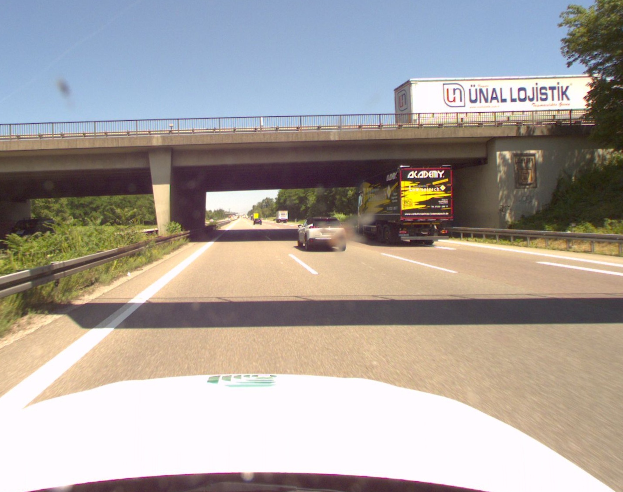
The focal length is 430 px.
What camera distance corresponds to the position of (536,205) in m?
29.7

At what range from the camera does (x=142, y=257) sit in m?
13.5

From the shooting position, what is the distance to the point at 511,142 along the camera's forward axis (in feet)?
95.5

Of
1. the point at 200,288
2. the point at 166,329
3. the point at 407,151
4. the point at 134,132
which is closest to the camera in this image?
the point at 166,329

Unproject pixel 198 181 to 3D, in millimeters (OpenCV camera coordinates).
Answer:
(-10972, -6008, 39091)

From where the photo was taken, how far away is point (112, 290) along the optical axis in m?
8.63

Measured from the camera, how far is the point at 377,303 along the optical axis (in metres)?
7.87

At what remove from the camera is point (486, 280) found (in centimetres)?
1093

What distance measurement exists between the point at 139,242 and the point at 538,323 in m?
11.8

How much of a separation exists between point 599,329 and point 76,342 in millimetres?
6773

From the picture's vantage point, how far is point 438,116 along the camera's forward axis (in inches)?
1203

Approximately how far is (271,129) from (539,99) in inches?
749

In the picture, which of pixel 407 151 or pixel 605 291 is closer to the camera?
pixel 605 291

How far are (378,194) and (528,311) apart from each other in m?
18.5

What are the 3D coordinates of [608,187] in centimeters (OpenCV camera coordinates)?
(1614, -338, 2714)

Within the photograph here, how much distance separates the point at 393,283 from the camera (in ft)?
33.3

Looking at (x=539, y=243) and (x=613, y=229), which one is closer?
(x=613, y=229)

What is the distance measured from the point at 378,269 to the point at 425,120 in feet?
67.6

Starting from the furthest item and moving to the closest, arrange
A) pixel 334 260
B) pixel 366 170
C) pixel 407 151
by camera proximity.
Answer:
pixel 366 170
pixel 407 151
pixel 334 260

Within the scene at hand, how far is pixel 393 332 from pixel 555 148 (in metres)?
28.5

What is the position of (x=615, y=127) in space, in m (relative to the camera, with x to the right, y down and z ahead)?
(15.13, -6.13, 24.64)

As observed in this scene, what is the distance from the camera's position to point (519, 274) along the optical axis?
1225 cm

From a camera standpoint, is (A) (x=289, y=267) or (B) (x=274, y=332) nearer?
(B) (x=274, y=332)
